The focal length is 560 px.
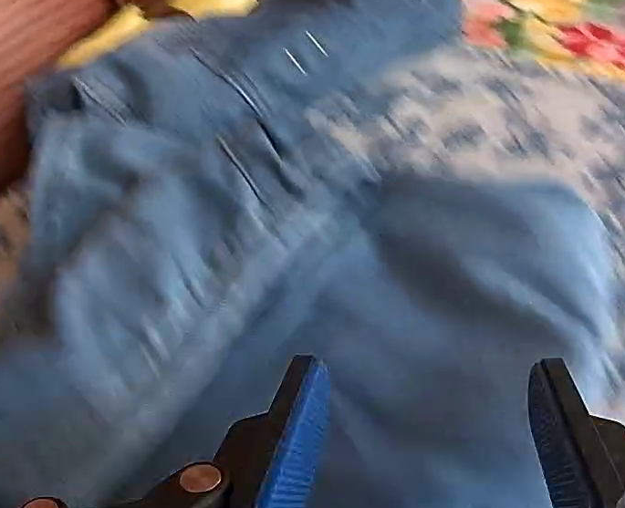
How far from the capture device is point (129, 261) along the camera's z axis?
0.760ft

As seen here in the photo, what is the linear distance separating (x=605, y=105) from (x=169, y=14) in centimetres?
63.6

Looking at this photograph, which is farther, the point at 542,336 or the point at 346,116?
the point at 346,116

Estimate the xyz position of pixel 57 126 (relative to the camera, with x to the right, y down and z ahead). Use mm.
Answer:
(-146, -69, 298)

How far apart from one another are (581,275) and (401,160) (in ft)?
0.548

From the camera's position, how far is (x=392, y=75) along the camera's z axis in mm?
428

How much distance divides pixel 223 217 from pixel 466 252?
107mm

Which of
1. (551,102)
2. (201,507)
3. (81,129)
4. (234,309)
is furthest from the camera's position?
(551,102)

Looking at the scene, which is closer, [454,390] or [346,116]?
[454,390]

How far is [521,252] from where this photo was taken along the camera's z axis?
0.733ft

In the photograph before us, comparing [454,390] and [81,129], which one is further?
[81,129]

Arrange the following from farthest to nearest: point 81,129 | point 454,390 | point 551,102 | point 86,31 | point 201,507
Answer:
1. point 86,31
2. point 551,102
3. point 81,129
4. point 454,390
5. point 201,507

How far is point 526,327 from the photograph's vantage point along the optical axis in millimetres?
201

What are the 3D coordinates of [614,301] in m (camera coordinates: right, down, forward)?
(0.141, 0.024, 0.246)

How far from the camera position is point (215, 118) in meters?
0.375

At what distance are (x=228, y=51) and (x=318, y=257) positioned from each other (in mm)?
197

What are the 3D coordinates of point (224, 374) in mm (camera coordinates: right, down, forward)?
(-35, 46, 219)

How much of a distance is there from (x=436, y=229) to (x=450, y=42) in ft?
0.889

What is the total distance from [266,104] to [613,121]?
0.238m

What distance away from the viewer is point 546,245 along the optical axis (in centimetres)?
22.1

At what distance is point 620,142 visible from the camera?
32.7 cm

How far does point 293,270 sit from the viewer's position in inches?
9.91

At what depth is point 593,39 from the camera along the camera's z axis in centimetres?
93.7
